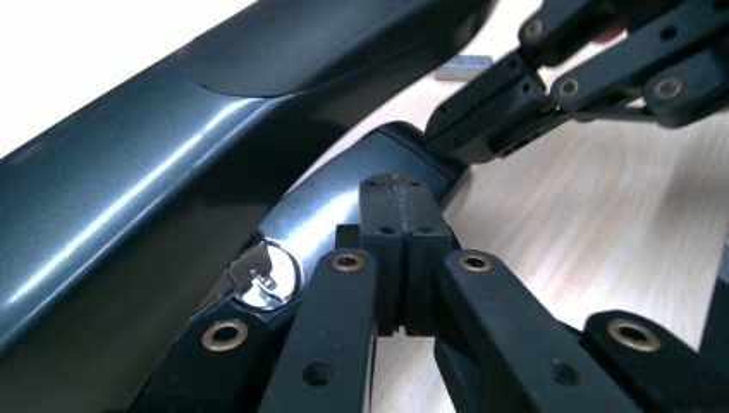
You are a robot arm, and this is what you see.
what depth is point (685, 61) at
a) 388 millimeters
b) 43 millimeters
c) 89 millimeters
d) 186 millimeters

c)

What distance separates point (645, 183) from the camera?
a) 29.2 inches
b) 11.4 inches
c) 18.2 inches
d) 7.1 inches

d)

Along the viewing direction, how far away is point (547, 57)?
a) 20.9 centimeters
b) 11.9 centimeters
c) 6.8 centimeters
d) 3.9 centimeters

b)

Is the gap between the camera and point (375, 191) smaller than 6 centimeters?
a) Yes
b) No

b)

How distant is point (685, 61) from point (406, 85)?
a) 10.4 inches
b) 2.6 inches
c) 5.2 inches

b)

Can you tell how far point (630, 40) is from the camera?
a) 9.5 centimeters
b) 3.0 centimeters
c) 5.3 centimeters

a)

